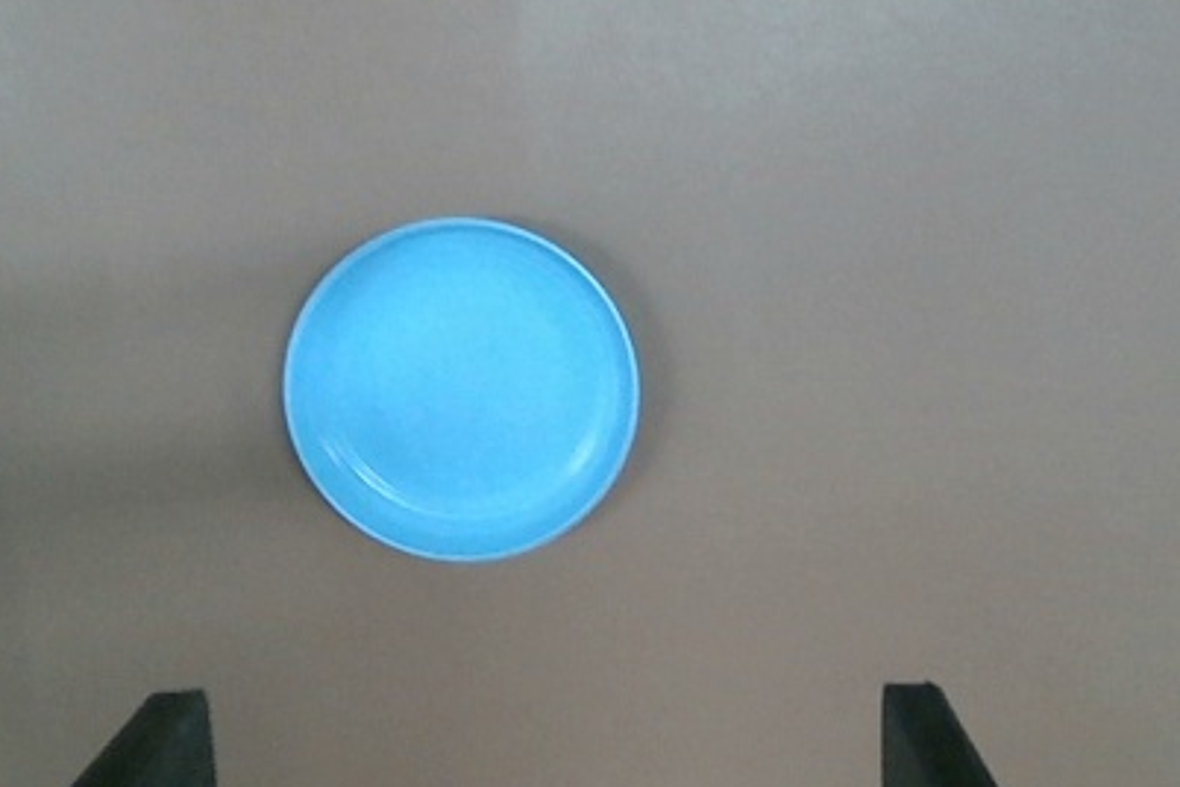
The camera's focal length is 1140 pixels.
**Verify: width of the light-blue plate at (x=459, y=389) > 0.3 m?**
no

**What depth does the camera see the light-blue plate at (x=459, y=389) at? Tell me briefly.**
The depth of the light-blue plate at (x=459, y=389) is 0.66 m.

